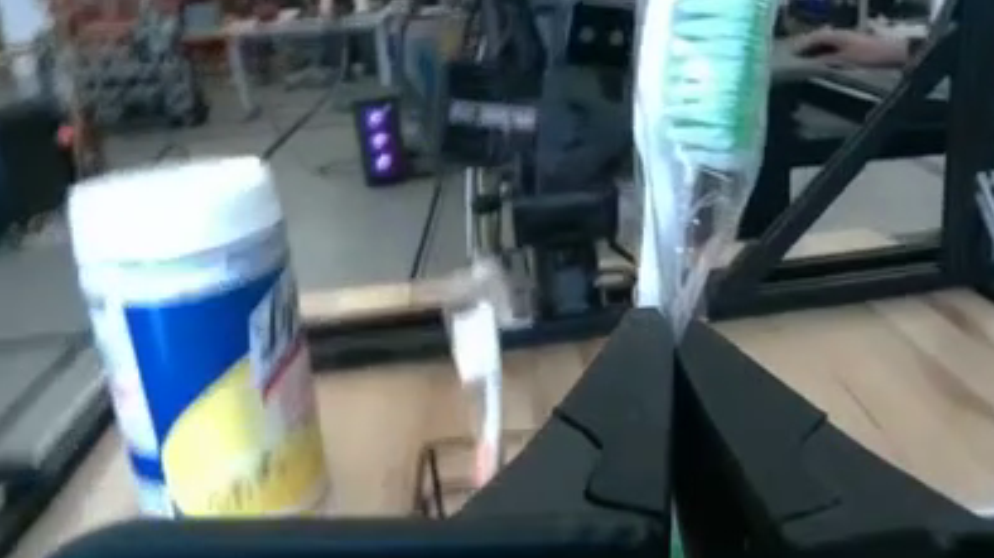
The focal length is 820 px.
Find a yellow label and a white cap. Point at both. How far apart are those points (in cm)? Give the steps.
Yellow label: pixel (243, 450), depth ≈ 45.2 cm
White cap: pixel (155, 213), depth ≈ 42.1 cm
Offset in the image plane ≈ 13.6 cm
Depth offset = 45.2 - 42.1 = 3.1 cm
Straight-line distance = √(offset in the image plane² + depth offset²) = √(13.6² + 3.1²) = 13.9 cm
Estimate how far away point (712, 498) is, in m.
0.079
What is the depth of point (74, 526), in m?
0.561
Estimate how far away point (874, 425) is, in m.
0.608
